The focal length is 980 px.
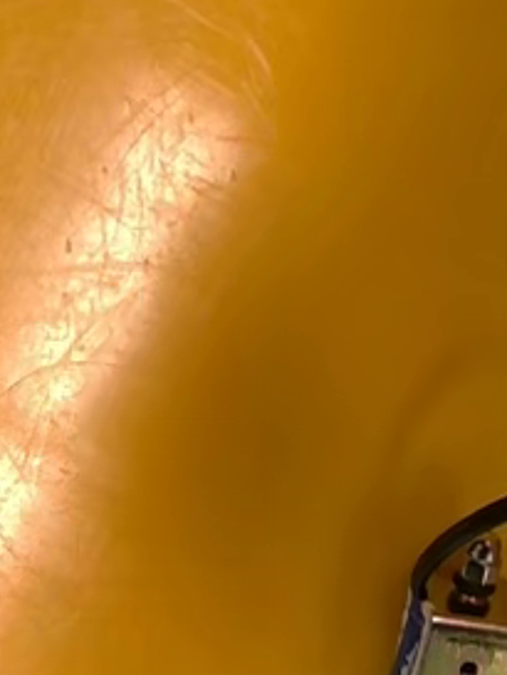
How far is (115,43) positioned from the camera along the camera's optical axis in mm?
124

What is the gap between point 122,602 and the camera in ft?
0.460

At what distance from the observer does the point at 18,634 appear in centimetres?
14.2

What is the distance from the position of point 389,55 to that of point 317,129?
1.2 cm

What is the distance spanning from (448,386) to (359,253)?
2.2 cm

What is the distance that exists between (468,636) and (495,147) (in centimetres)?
6.3

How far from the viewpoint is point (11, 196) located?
12.9cm

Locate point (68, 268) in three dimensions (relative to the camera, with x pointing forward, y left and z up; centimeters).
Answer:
(13.0, 2.4, 0.9)

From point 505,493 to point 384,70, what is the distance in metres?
0.059

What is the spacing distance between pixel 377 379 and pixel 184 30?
5.0 centimetres

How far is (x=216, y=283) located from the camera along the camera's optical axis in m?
0.130

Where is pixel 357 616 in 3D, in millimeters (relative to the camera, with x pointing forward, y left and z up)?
(139, -15, -41)

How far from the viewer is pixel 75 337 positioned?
0.132m

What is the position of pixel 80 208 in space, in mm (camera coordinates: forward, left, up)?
(128, 22, 16)

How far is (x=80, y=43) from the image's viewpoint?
0.408 feet

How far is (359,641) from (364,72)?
0.260ft

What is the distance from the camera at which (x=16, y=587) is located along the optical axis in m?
0.140

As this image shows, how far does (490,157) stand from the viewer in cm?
12.5
